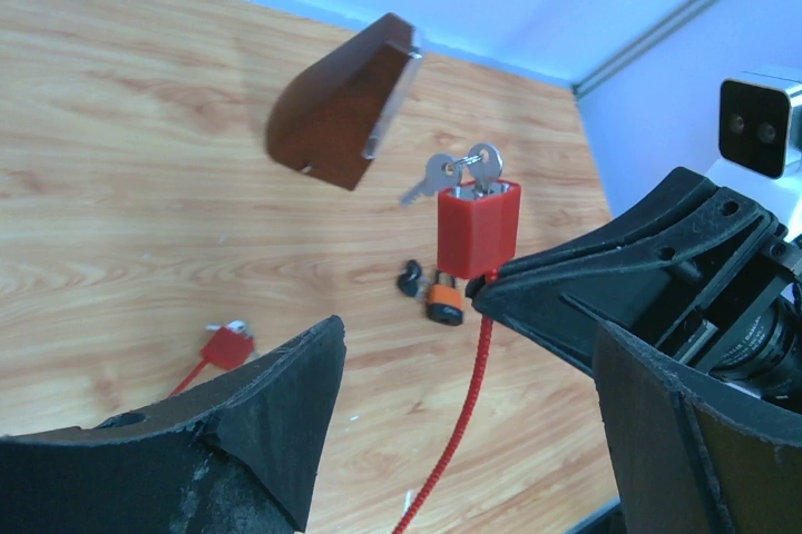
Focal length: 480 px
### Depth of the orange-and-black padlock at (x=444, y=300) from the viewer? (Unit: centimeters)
58.1 centimeters.

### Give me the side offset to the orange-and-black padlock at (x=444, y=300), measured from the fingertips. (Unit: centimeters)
3.2 centimeters to the left.

